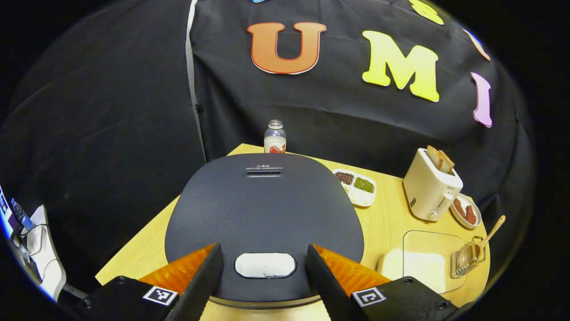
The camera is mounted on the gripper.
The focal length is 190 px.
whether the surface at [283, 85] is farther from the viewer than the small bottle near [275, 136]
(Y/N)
Y.

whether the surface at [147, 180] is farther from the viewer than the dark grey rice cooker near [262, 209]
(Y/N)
Y.

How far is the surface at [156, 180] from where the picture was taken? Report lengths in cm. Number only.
66.3

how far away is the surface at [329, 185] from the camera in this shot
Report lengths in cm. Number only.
22.1

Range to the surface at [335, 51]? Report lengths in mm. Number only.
542

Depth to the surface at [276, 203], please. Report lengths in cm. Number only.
19.1

